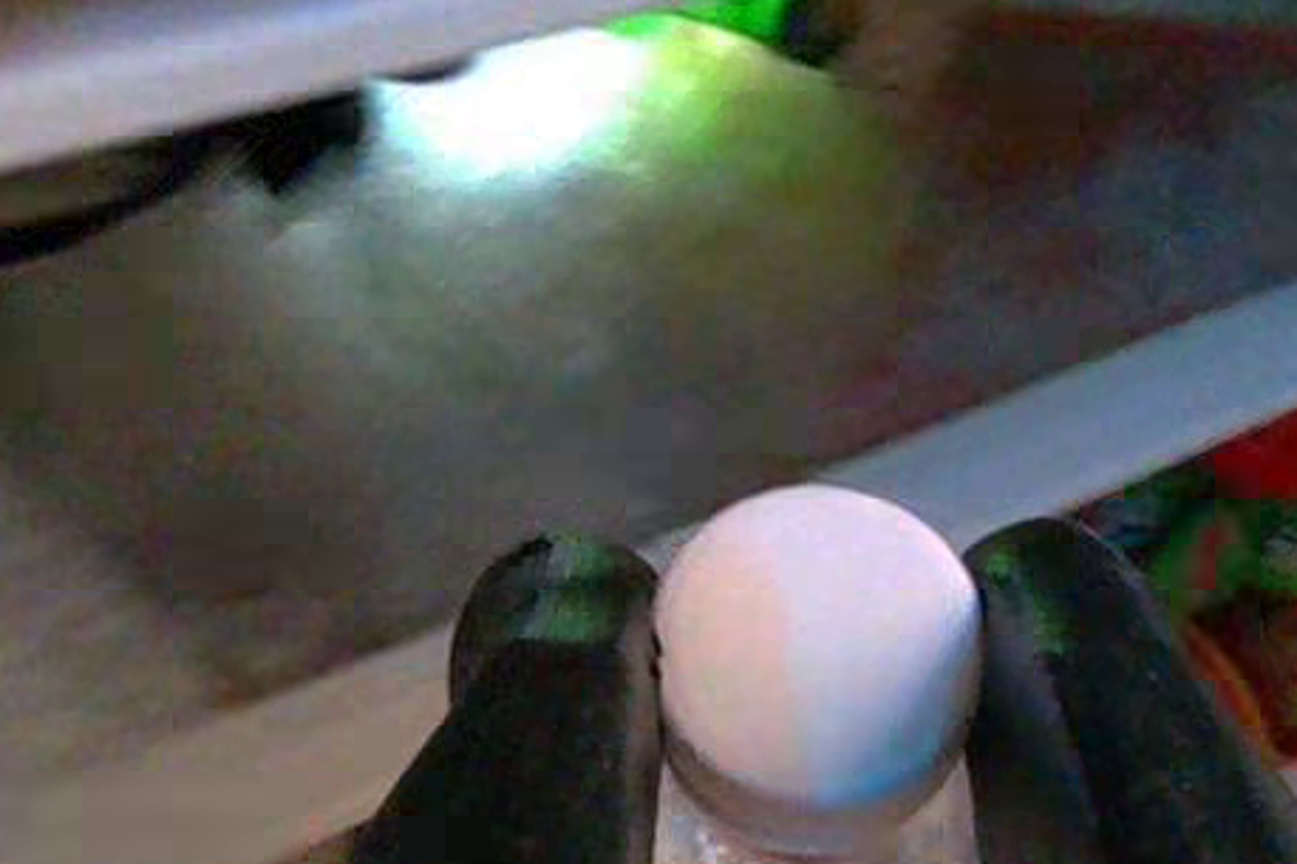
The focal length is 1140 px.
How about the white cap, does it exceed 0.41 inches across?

Yep

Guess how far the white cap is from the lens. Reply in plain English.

Looking through the camera, the white cap is about 3.4 inches away.

